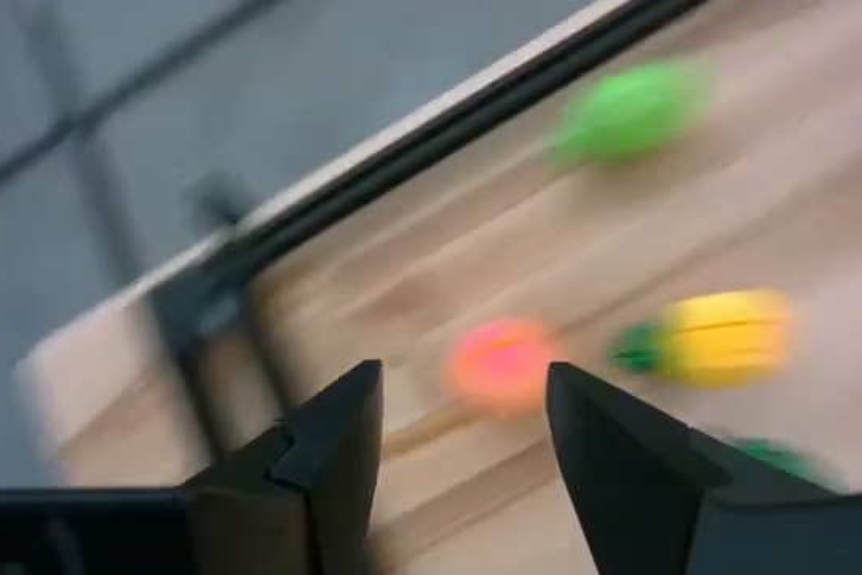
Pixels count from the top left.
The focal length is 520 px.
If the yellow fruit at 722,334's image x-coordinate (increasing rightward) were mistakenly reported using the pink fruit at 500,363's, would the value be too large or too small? too small
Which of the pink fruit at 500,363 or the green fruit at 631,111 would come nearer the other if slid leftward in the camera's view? the green fruit
